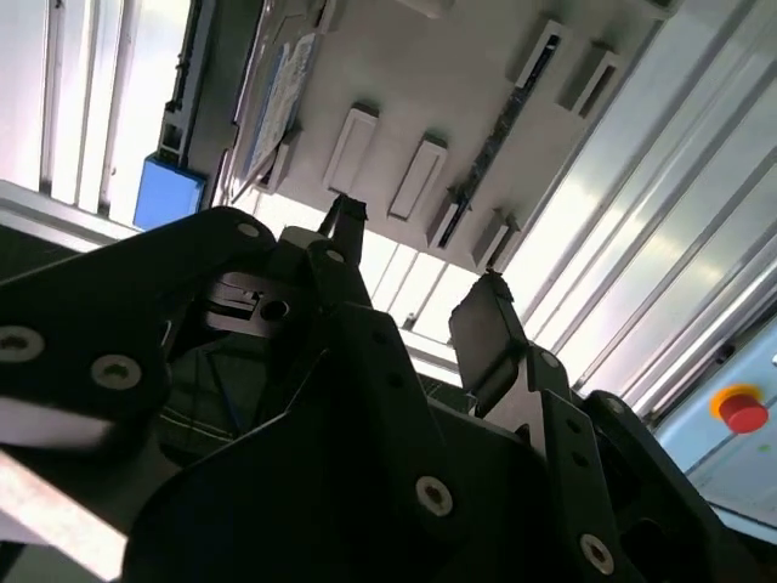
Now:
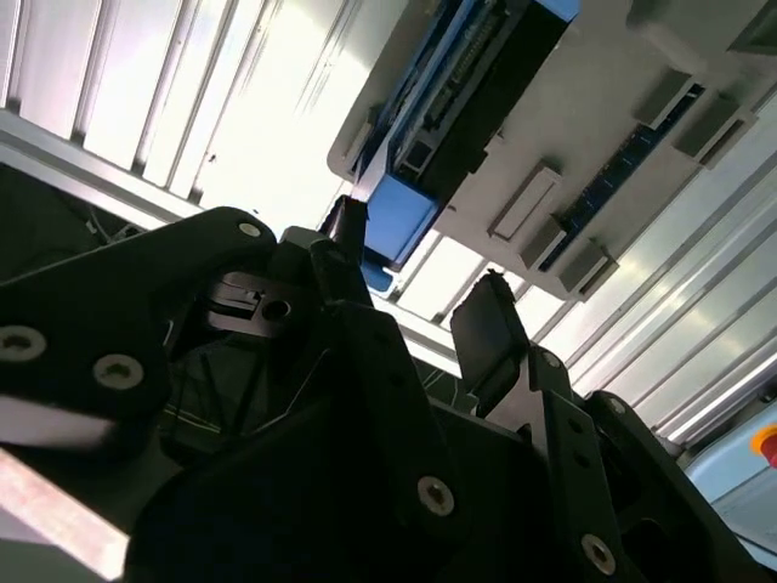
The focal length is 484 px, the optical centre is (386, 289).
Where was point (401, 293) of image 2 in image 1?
hidden
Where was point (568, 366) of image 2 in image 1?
hidden
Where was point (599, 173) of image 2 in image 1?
[486, 140]
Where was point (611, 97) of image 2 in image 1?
[480, 61]
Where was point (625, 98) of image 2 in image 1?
[495, 60]
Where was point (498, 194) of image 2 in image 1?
[388, 175]
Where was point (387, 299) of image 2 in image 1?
hidden
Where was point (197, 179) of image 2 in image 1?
[103, 194]
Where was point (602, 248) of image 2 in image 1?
[508, 217]
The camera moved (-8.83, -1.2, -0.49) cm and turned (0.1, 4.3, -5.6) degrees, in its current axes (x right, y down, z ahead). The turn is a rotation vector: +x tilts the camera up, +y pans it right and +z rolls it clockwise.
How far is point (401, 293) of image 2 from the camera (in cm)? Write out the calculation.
Match in image 1: hidden, so can't triangulate
Depth ≈ 37.0 cm
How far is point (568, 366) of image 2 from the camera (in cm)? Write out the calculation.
Match in image 1: hidden, so can't triangulate
Depth ≈ 40.5 cm
